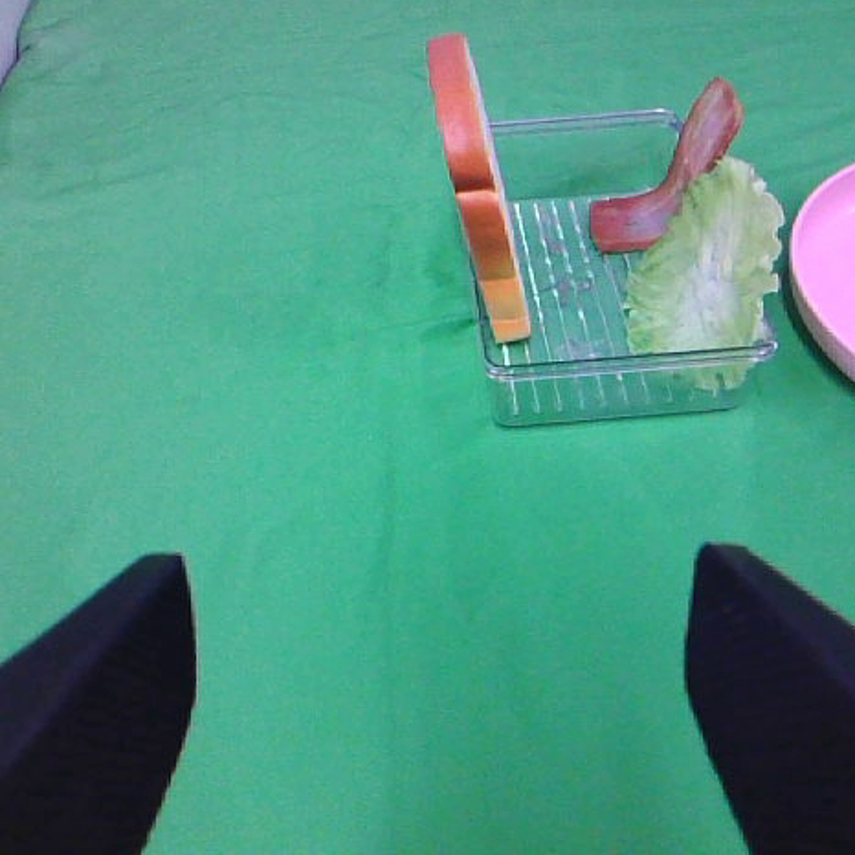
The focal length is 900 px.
(1) I want to touch the slice at pixel 463,120. How should I move, in my own frame? A rough figure will do.
Solution: Right by 1 cm, up by 4 cm, forward by 26 cm.
(2) Depth estimate for the bacon strip at pixel 626,222, please. A rough figure will do.
Solution: 53 cm.
(3) does the gripper need to shift right to line up with the bacon strip at pixel 626,222
True or false?
Solution: True.
